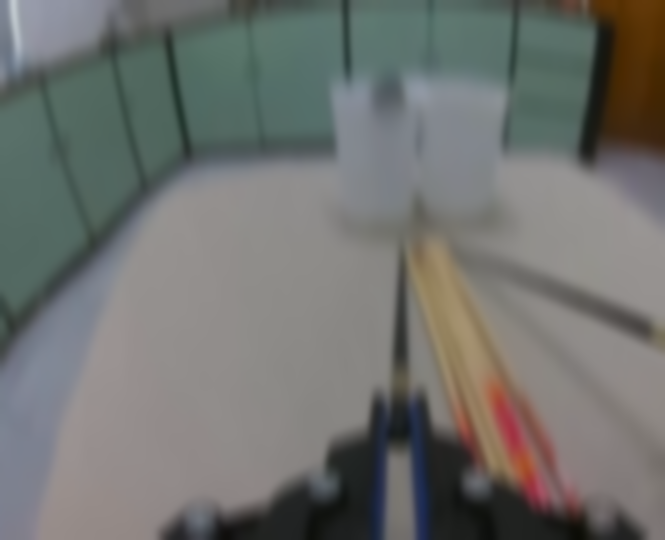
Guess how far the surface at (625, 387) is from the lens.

191 millimeters

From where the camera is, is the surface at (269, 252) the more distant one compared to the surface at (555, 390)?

yes

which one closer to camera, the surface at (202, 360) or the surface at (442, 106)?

the surface at (202, 360)

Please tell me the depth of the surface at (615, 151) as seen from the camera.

1878 millimeters

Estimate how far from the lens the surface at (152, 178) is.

1833 millimeters

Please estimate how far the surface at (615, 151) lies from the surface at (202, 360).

2503 millimeters

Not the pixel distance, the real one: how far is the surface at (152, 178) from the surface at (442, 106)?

1857 millimeters

